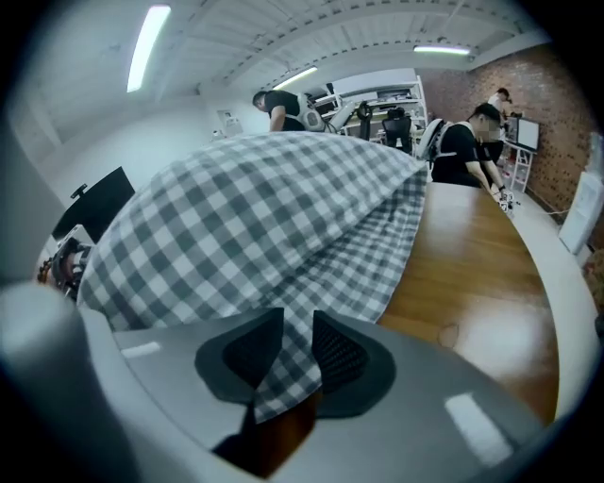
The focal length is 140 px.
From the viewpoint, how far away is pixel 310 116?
3.311 feet

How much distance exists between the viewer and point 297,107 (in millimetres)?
939

